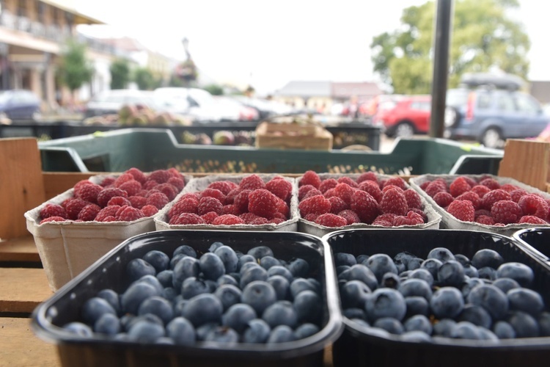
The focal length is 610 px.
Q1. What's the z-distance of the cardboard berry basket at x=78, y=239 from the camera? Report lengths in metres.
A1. Roughly 0.383 metres.

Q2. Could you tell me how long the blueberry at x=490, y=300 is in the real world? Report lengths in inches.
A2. Roughly 0.8 inches.

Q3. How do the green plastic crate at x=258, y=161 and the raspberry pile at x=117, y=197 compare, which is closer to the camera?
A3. The raspberry pile.

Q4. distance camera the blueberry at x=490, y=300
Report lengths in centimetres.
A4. Roughly 28.7 centimetres.

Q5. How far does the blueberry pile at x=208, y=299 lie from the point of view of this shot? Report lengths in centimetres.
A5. Roughly 28.1 centimetres.

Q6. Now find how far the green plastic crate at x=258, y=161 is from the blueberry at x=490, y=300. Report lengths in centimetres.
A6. Roughly 41.7 centimetres.

